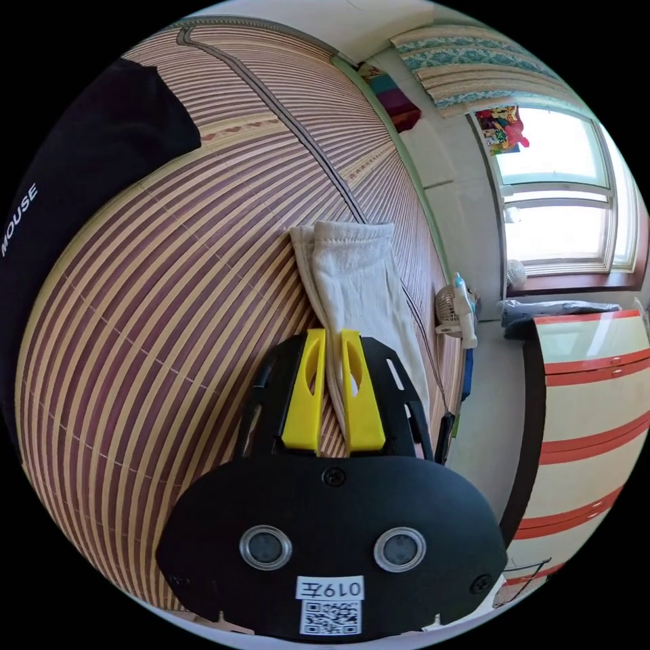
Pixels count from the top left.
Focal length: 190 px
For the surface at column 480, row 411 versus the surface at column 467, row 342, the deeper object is the surface at column 480, row 411.
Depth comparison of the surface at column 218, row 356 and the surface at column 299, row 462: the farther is the surface at column 218, row 356.
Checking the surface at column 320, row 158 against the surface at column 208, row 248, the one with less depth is the surface at column 208, row 248.
